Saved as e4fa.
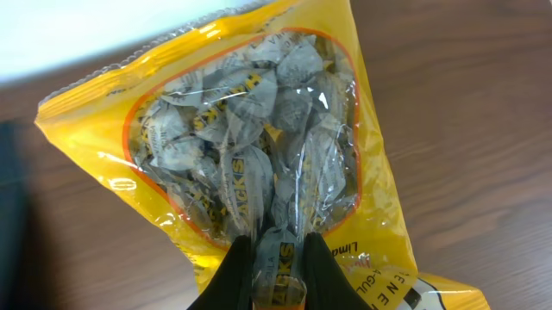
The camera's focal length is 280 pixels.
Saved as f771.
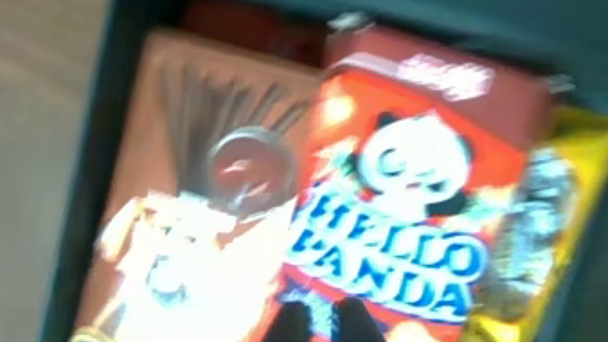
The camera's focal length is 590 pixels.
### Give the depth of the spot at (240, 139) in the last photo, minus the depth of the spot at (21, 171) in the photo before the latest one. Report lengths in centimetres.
-13.7 centimeters

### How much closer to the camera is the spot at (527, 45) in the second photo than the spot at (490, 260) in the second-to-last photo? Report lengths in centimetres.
15.7 centimeters

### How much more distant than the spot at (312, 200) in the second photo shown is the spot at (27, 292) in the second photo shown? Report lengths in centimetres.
Approx. 12.8 centimeters

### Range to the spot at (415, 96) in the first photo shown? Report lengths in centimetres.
Approx. 34.7 centimeters

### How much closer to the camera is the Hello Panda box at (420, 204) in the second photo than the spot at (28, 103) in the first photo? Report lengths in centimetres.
17.8 centimeters

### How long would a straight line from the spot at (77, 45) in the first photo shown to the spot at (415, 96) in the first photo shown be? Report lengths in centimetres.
Approx. 41.6 centimeters

